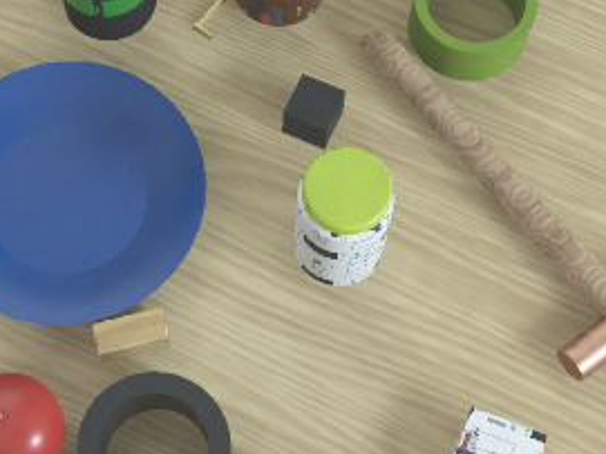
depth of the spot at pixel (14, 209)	112.3 cm
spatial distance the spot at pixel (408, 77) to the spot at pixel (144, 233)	23.6 cm
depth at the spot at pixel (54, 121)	114.9 cm
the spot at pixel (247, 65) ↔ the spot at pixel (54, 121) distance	15.9 cm
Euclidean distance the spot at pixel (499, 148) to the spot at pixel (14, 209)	37.6 cm
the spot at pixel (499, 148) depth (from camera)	115.9 cm
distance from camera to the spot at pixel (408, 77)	115.0 cm
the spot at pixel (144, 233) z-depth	111.8 cm
